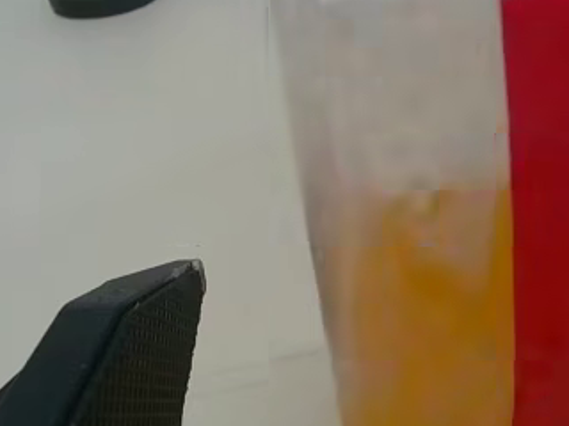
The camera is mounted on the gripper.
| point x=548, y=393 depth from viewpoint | 6.3cm |
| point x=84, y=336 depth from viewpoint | 7.4cm |
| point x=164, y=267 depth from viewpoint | 9.8cm |
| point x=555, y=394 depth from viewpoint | 6.3cm |
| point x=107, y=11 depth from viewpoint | 40.0cm |
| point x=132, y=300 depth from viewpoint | 8.0cm |
